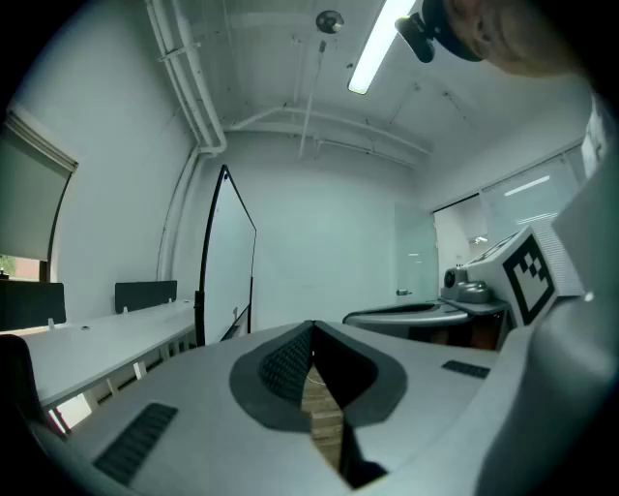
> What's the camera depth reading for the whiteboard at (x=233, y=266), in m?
0.90 meters.
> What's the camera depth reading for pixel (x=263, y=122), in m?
1.65 meters.
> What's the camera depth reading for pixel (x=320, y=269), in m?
1.81 meters.
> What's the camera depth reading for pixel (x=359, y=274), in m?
1.88 meters.
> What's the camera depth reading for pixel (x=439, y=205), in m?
1.84 meters.
